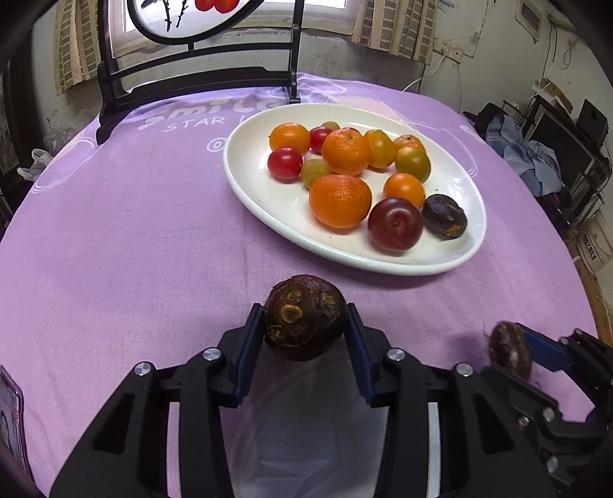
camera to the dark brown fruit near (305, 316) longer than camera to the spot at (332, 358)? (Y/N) N
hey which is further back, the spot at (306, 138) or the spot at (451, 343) spot at (306, 138)
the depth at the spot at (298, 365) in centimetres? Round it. 12
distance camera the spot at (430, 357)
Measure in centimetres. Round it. 13
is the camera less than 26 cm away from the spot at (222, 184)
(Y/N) Y
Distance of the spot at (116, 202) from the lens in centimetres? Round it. 17
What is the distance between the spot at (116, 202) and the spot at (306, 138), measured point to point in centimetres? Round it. 20
